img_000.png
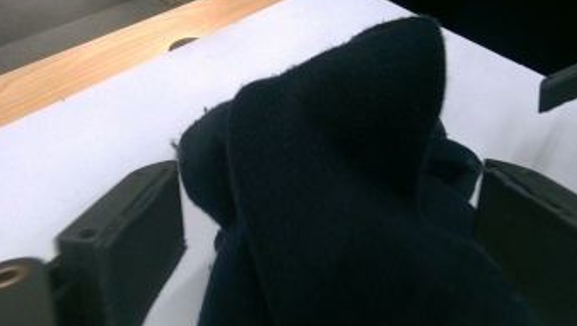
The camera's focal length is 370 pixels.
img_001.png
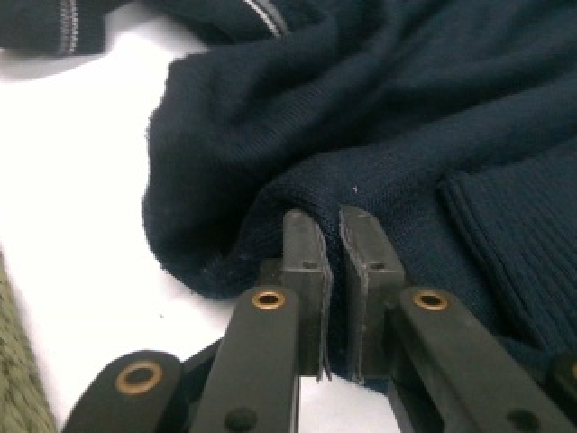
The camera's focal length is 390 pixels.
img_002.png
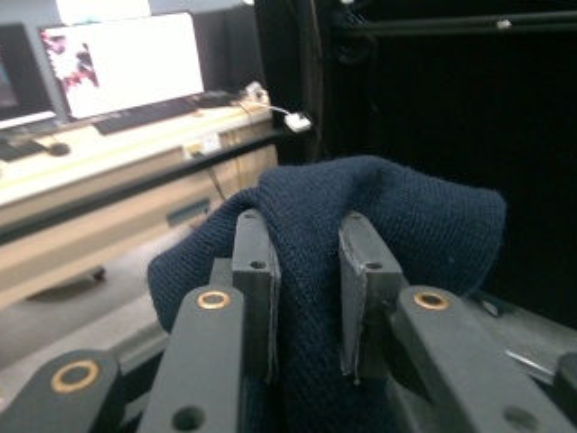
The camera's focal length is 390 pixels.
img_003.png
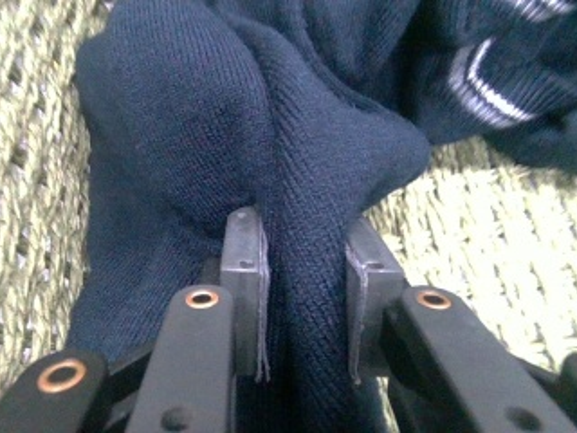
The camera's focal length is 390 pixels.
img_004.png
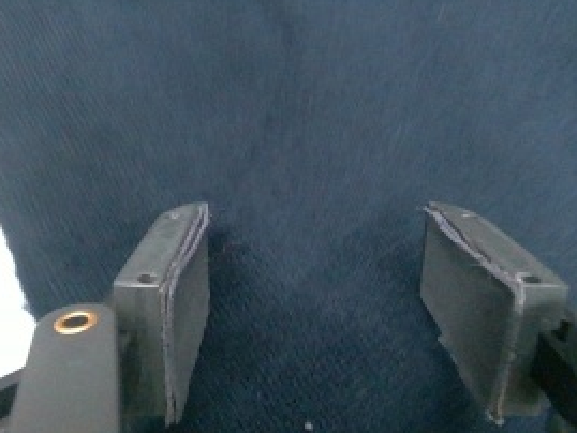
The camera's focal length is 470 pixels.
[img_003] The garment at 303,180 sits 9 cm from the camera.
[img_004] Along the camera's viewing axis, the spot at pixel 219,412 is 9 cm out.
